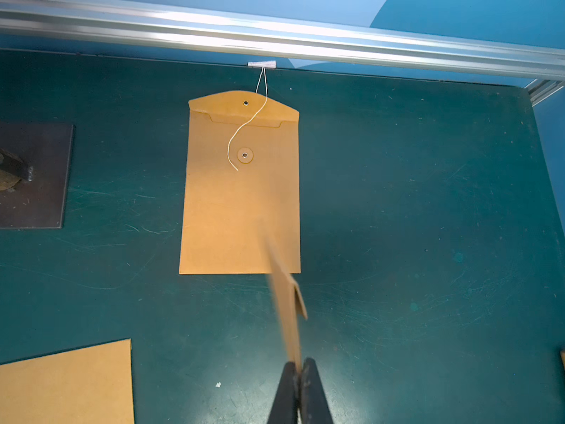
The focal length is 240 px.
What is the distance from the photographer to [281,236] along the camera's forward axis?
0.36 m

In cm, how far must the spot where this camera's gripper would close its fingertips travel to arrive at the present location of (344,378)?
29.4

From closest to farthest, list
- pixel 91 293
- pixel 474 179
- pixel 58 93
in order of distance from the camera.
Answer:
pixel 91 293 < pixel 58 93 < pixel 474 179

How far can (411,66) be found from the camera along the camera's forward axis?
38.8 cm

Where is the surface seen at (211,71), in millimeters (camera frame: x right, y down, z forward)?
(-114, -212, 412)

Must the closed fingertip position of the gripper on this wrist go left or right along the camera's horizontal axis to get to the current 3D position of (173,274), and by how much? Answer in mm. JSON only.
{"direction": "left", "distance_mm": 156}

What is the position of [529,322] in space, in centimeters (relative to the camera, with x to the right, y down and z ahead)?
(42.2, 17.5, 36.2)

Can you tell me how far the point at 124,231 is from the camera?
0.34 meters

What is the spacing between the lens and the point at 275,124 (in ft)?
1.30

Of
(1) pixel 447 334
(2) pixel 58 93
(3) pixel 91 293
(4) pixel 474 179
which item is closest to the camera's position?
(3) pixel 91 293

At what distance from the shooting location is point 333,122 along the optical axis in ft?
1.35

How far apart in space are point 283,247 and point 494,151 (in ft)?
1.45

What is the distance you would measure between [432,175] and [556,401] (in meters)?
0.40

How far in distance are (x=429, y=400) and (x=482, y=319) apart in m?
0.15

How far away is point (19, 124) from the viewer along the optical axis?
1.183 ft

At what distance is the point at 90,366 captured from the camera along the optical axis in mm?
298

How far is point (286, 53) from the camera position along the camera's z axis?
37.2 centimetres

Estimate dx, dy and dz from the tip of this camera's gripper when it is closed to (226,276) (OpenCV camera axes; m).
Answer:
(-0.085, 0.029, 0.247)

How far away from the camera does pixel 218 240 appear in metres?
0.35

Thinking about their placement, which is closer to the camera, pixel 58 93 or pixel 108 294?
pixel 108 294

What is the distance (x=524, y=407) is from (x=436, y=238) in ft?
0.93

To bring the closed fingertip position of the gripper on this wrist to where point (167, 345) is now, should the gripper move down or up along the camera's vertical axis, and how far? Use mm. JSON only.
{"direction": "down", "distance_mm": 107}

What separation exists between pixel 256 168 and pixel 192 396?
1.003 feet

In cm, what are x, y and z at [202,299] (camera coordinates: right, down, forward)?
(-10.9, 11.3, 32.8)

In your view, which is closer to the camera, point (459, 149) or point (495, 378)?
point (495, 378)

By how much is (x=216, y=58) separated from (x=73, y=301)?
0.39 m

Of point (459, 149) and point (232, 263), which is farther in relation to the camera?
point (459, 149)
